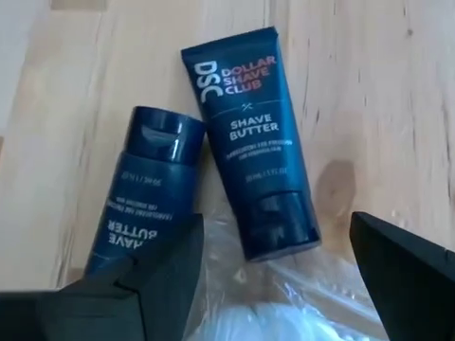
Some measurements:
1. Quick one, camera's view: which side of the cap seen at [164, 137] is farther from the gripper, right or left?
left
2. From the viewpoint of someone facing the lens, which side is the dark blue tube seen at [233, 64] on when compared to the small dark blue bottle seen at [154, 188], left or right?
left
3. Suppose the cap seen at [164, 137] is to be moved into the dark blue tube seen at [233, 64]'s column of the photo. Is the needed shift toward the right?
yes
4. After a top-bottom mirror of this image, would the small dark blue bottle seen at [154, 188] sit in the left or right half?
left
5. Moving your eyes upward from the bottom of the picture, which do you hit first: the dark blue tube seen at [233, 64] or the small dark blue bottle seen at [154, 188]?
the small dark blue bottle
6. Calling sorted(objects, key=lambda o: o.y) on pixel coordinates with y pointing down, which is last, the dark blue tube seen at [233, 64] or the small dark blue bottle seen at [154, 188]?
the small dark blue bottle
